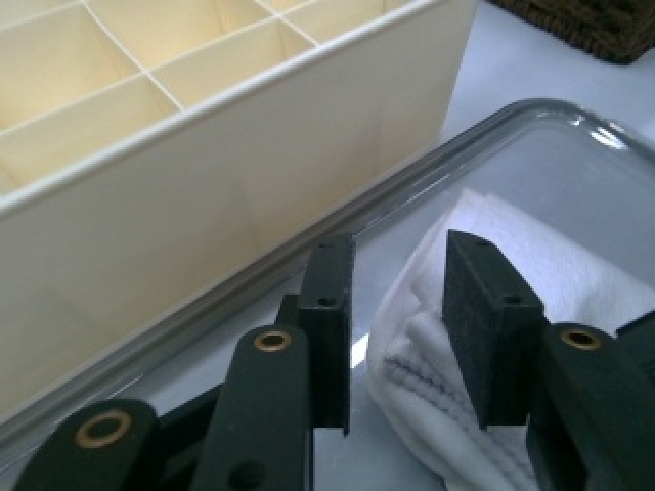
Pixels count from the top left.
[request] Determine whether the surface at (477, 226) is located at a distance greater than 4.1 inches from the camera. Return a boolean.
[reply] True
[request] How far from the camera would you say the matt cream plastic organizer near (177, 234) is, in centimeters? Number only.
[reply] 13.3
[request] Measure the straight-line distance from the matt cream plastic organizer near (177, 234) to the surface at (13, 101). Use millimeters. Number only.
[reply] 128
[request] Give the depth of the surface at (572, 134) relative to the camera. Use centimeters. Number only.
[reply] 20.1
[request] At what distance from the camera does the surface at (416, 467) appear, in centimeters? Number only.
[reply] 13.0
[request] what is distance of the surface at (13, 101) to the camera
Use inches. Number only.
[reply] 7.9
